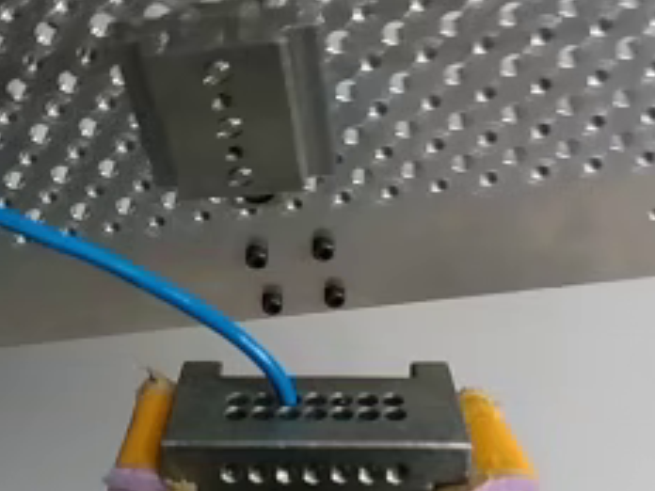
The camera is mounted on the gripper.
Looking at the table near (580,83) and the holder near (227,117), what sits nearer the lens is the holder.
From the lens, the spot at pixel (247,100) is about 7.4 inches away.
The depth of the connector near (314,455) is 4.3 inches.
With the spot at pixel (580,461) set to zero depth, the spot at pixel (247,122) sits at -19.1 inches.
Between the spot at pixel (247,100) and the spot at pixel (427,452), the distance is 4.0 inches.
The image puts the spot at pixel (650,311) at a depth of 28.0 inches.
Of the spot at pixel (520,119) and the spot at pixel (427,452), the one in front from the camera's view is the spot at pixel (427,452).
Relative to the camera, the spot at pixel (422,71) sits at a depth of 12.3 inches.
